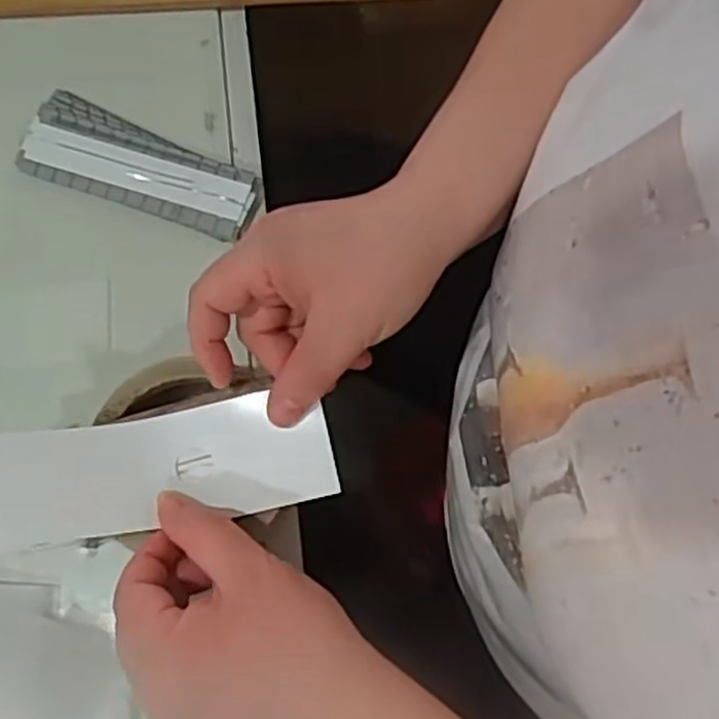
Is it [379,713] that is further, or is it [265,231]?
[265,231]

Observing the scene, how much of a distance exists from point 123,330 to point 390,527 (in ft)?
1.065

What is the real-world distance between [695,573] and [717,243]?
0.103 metres

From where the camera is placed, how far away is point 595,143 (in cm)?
30.5

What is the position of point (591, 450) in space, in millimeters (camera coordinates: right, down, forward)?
(83, 33, 291)

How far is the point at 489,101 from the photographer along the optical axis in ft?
1.189

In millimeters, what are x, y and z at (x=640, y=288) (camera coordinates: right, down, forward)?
(97, -25, 279)

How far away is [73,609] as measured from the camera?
38.2cm

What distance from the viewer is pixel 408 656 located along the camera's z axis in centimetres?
62.7

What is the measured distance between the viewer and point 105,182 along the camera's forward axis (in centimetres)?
44.1

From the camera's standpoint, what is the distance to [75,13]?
18.59 inches

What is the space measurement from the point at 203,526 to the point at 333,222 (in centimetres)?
13.6

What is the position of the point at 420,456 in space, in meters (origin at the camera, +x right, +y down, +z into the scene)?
(0.050, 0.081, 0.678)

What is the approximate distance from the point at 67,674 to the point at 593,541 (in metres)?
0.247

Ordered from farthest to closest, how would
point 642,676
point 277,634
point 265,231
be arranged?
1. point 265,231
2. point 277,634
3. point 642,676

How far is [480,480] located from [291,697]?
0.157 m

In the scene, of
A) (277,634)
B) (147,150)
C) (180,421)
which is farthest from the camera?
(147,150)

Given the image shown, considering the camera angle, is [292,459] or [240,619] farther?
[292,459]

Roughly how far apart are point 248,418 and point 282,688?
0.399 ft

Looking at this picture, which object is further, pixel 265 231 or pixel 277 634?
pixel 265 231

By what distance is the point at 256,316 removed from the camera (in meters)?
0.357

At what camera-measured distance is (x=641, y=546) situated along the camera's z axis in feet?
0.868

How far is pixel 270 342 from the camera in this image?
0.361 meters
